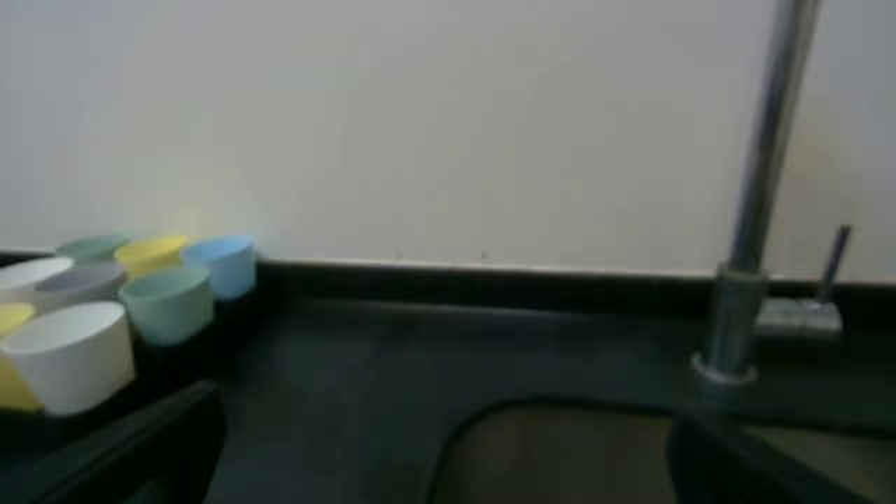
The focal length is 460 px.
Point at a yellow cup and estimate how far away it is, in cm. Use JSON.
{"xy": [150, 254], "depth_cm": 54.3}
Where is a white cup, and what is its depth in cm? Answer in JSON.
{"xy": [66, 350], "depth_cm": 33.6}
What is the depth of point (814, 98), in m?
0.40
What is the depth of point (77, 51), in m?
0.52
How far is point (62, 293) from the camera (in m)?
0.42
